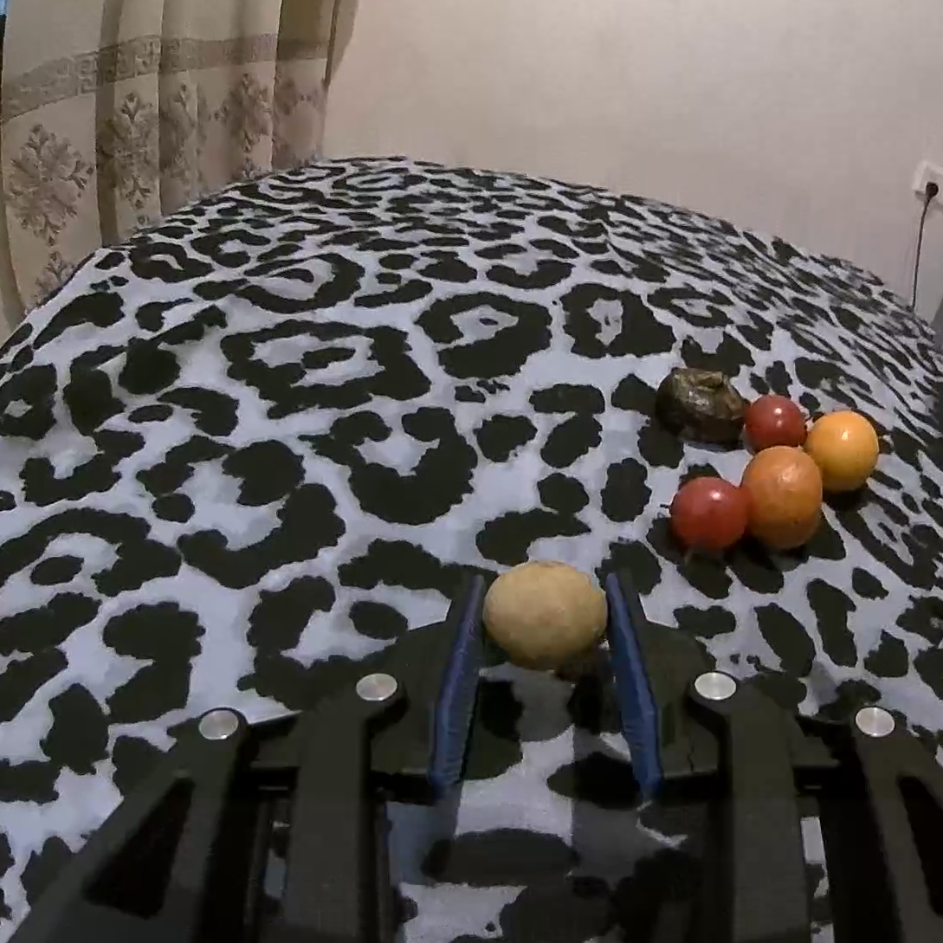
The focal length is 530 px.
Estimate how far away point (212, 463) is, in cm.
17.0
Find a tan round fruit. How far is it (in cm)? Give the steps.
Location: (543, 610)
Edges: (495, 640), (595, 583)
Span in pixels = sqrt((595 - 495)^2 + (640 - 583)^2) = 115 px
Real span ≈ 2.5 cm
Distance = focal length * real span / span in pixels = 530 * 2.5 / 115 = 11.5 cm
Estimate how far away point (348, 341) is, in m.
0.237
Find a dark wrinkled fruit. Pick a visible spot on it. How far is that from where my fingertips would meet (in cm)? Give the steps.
Where the fingertips would meet: pixel (543, 588), depth ≈ 13.1 cm
Dark wrinkled fruit: pixel (697, 403), depth ≈ 22.7 cm
Ahead = object depth - fingertip depth = 22.7 - 13.1 = 9.6 cm
Right of the fingertips ≈ 6.7 cm
Down from the fingertips ≈ -5.5 cm
Total distance = sqrt(ahead^2 + right^2 + down^2) = sqrt(9.6^2 + 6.7^2 + (-5.5)^2) = 12.9 cm
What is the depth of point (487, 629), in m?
0.114
